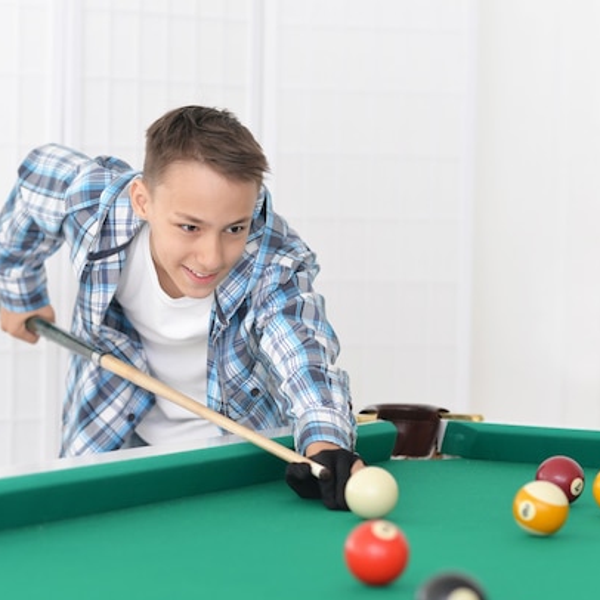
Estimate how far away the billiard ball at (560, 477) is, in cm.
213.9
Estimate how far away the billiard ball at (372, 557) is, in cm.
153.2
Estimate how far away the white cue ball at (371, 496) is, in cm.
197.4
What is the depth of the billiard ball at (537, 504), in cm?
185.0
